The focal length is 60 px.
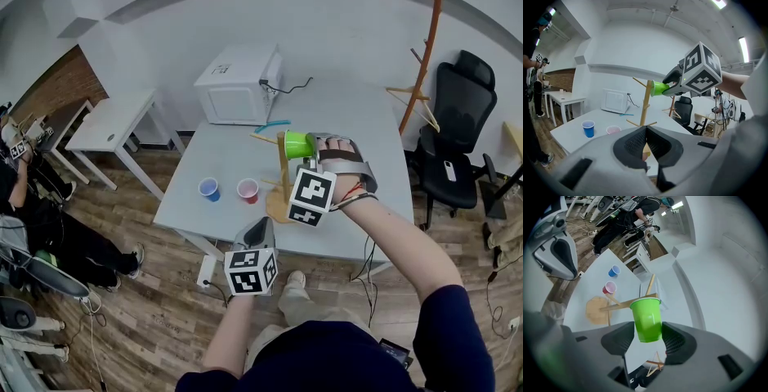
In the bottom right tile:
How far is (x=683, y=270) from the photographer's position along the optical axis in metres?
1.053

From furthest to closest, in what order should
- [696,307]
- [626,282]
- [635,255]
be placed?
[635,255] > [696,307] > [626,282]

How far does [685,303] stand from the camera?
88.9 cm

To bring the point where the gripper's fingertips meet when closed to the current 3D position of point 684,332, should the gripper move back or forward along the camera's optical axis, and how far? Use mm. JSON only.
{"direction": "back", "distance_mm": 50}

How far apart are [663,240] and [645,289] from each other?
322.6 cm

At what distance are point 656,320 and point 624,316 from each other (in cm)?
39.3

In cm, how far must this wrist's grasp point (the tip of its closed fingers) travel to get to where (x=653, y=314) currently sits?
2.1

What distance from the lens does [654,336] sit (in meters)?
0.100

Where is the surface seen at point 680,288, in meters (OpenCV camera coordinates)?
(0.646, -0.082, 1.060)

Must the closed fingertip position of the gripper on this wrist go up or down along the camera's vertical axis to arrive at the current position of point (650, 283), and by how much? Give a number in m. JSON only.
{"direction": "up", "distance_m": 0.077}

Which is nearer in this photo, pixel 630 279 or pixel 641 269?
pixel 630 279

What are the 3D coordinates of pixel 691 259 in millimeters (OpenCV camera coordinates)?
(1045, -783, 1065)

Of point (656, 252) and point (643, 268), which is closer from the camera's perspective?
point (643, 268)

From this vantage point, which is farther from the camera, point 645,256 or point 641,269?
point 641,269

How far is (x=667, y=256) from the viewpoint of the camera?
1446mm

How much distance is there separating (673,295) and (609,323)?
1.087m

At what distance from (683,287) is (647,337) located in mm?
1193

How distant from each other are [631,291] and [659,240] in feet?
11.995

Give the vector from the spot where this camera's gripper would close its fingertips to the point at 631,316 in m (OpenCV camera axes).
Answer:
(-0.141, 0.161, 0.377)

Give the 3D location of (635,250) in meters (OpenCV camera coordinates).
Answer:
(-0.601, -2.091, 2.495)

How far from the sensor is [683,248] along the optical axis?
1.082 metres

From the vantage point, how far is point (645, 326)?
0.103 m

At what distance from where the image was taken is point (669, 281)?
4.098 ft

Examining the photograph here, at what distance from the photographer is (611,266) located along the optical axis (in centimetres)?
41.5

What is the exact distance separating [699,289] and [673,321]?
2.263 feet

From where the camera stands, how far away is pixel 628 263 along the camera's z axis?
1921mm

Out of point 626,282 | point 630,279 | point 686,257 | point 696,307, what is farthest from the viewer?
point 686,257
